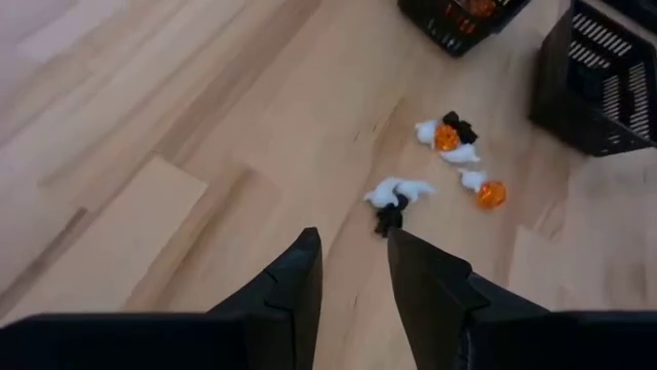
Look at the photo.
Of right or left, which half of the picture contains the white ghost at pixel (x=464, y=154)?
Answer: right
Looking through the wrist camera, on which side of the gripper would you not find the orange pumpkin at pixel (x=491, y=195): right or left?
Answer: left
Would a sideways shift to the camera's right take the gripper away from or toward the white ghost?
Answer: toward
